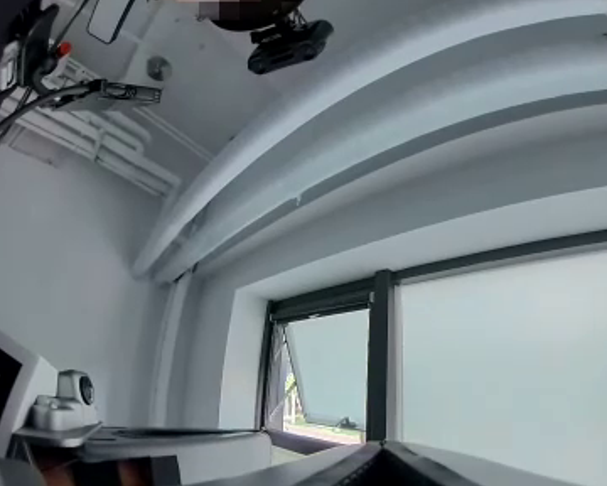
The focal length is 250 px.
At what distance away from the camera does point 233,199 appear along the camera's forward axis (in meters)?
1.298

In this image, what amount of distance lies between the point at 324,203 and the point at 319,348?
0.850 m

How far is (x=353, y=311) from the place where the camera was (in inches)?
50.01

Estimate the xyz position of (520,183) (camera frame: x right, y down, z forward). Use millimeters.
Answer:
(645, -232, 631)

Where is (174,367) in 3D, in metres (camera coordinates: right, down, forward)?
(-1.028, 0.865, 1.806)

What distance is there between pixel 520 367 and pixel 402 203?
768 millimetres

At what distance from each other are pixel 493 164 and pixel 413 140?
0.285m

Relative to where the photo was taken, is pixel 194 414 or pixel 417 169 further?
pixel 194 414

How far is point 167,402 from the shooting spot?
1.671 meters

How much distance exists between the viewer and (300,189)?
107.2 cm

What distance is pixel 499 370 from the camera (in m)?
0.659

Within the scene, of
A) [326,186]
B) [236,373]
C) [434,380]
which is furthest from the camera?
[236,373]

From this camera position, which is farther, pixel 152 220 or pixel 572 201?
pixel 152 220

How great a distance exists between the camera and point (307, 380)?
1.516 m

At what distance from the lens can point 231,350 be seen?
147.3cm

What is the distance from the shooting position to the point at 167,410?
1649 mm

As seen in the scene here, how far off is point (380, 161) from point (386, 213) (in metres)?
0.198

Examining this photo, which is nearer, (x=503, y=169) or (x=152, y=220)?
(x=503, y=169)

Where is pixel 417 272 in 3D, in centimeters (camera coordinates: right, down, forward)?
(50.1, 11.8, 106.3)

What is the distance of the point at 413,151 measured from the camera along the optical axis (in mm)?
866

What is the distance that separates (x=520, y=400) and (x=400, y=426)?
509 mm

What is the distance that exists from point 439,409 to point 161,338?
79.06 inches

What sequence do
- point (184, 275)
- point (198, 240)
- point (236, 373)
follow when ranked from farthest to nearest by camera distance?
point (184, 275), point (198, 240), point (236, 373)
